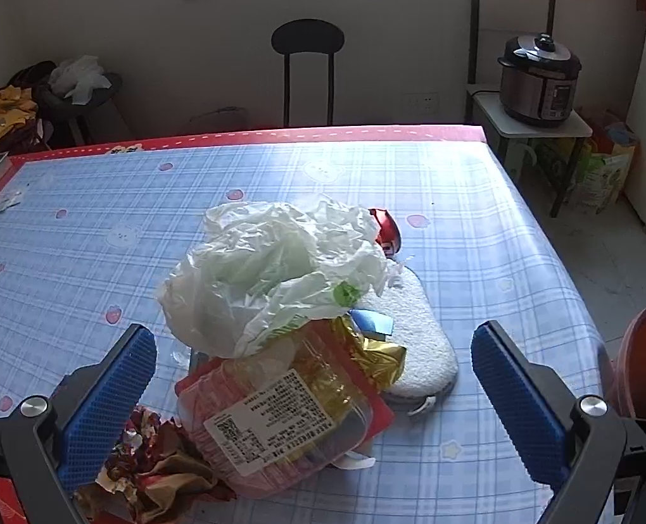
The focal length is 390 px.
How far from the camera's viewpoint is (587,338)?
0.31m

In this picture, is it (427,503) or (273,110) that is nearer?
(427,503)

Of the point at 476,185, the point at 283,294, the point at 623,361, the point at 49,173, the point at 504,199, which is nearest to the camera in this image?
the point at 283,294

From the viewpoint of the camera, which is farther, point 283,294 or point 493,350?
point 283,294

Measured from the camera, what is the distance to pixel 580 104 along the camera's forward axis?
4.534 ft

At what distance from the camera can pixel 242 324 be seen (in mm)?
248

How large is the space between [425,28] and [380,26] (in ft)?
0.56

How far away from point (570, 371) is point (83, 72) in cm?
150.6

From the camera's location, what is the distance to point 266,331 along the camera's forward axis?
0.24m

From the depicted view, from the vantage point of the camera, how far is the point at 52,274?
504 mm

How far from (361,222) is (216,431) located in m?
0.18

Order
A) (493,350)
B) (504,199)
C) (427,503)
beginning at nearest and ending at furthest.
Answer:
(493,350), (427,503), (504,199)

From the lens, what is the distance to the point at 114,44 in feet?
3.85

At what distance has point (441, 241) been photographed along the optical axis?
1.525 feet

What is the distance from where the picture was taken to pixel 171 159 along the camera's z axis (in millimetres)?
665

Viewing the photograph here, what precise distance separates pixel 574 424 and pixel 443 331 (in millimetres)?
315

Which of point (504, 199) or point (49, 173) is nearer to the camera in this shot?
point (504, 199)

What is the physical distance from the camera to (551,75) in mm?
938

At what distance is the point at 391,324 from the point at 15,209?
31.27 inches

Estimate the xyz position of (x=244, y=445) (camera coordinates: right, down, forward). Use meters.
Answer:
(-0.054, 0.131, 0.250)

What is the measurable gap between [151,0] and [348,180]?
1.15 metres

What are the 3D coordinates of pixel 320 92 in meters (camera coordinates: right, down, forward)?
(-0.006, -0.643, 1.386)

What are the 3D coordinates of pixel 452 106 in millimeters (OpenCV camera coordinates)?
(539, -627, 1449)
